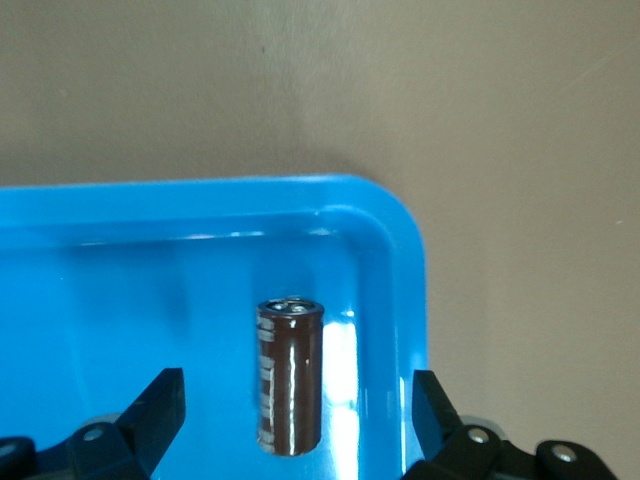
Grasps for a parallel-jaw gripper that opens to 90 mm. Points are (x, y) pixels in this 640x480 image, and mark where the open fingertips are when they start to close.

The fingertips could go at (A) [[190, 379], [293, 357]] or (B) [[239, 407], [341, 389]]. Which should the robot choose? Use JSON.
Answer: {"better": "B", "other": "finger_hits_object"}

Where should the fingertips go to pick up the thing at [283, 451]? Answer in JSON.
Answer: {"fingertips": [[236, 366], [343, 364]]}

